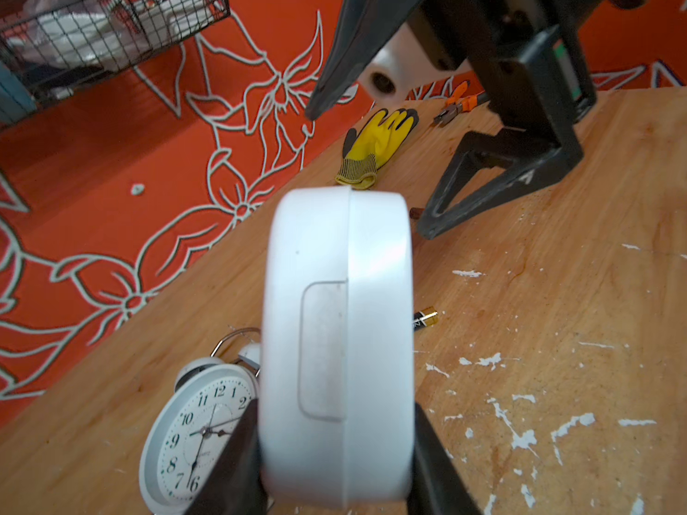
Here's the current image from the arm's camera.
viewer distance to the spot at pixel (30, 386) (mm) = 463
farther from lens, the spot at pixel (1, 211) or the spot at pixel (296, 257) = spot at pixel (1, 211)
the spot at pixel (375, 364) vs the spot at pixel (170, 27) farther = spot at pixel (170, 27)
the spot at pixel (169, 244) z distance from camera (mm) = 545
the spot at pixel (85, 22) distance from viewpoint (mm) = 294
range the spot at pixel (169, 244) to the spot at pixel (296, 257) (mm) = 550
